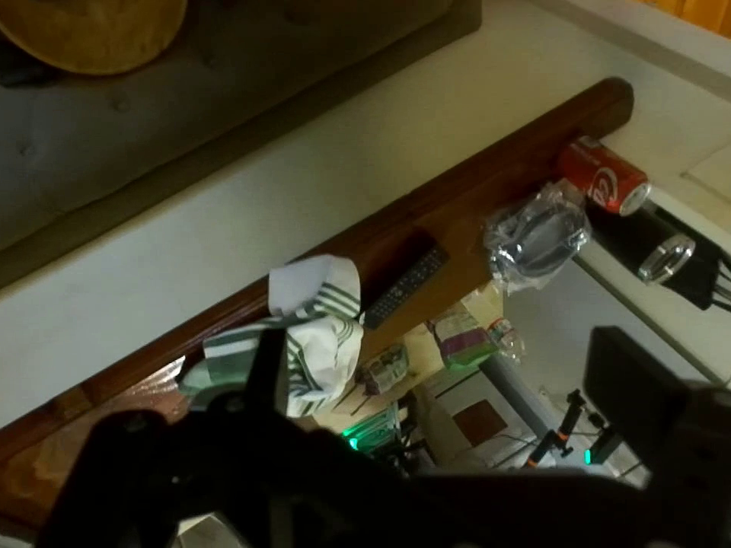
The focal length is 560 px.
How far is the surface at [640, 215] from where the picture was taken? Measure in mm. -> 804 mm.
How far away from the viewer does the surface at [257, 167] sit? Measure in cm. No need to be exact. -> 99 cm.
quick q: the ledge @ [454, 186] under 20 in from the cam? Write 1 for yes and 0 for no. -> 0
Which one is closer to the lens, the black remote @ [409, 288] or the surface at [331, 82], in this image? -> The black remote @ [409, 288].
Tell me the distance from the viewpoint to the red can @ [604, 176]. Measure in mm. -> 775 mm.
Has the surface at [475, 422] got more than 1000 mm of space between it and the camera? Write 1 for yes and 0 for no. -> 1
